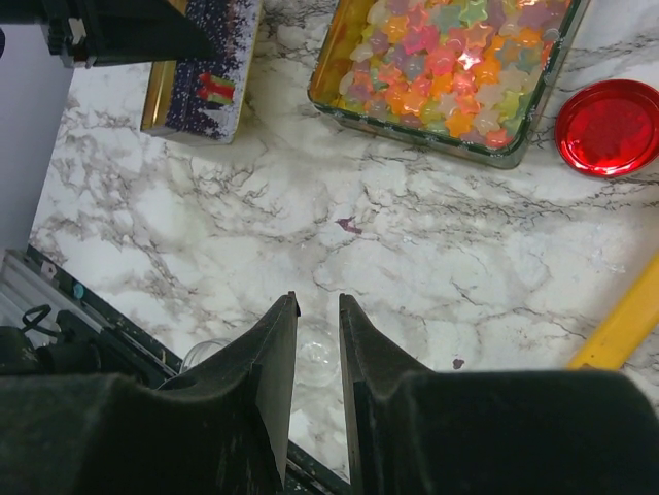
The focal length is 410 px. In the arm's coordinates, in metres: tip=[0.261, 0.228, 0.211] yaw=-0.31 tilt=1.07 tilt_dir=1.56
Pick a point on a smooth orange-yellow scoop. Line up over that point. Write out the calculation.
Smooth orange-yellow scoop: pixel (632, 320)
Spot straight below the gripper: (444, 301)
Gap right in the picture ≈ 0.117 m
Gap up in the picture ≈ -0.013 m
Picture right, in the arm's axes = (cos(yaw), sin(yaw)) = (cos(-0.31), sin(-0.31)) = (0.952, -0.305)
Picture up, in the arm's axes = (-sin(yaw), cos(yaw)) = (0.305, 0.952)
Move = gap right * picture right + gap up * picture up = 0.117 * (0.952, -0.305) + (-0.013) * (0.305, 0.952) = (0.107, -0.048) m
New position = tip + move = (0.261, 0.228) + (0.107, -0.048) = (0.368, 0.180) m
Distance to move = sqrt(0.107^2 + (-0.048)^2) = 0.117 m
Lined up to begin with (within 0.02 m)? 0.117 >= 0.02, so no
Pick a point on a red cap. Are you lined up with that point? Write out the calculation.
Red cap: pixel (608, 126)
Spot straight below the gripper: (444, 301)
Gap right in the picture ≈ 0.118 m
Gap up in the picture ≈ 0.116 m
Picture right, in the arm's axes = (cos(yaw), sin(yaw)) = (cos(-0.31), sin(-0.31)) = (0.952, -0.305)
Picture up, in the arm's axes = (-sin(yaw), cos(yaw)) = (0.305, 0.952)
Move = gap right * picture right + gap up * picture up = 0.118 * (0.952, -0.305) + 0.116 * (0.305, 0.952) = (0.148, 0.074) m
New position = tip + move = (0.261, 0.228) + (0.148, 0.074) = (0.409, 0.302) m
Distance to move = sqrt(0.148^2 + 0.074^2) = 0.165 m
Lined up (within 0.02 m)? 0.165 >= 0.02, so no
